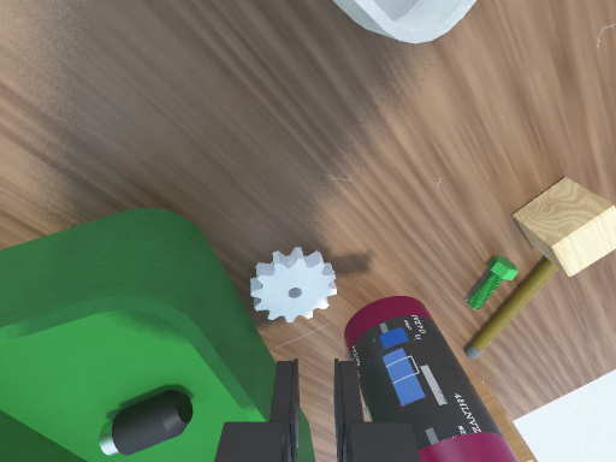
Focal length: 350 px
**Depth reading at the point at 122,446? (Unit: inches) Format: JSON**
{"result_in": 7.6}

**Depth reading at the bottle near 421,383? (Unit: inches) Format: JSON**
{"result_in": 6.3}

**Depth reading at the block near 569,225? (Unit: inches) Format: JSON**
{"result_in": 6.3}

**Depth reading at the bin near 125,347? (Unit: inches) Format: JSON**
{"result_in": 7.2}

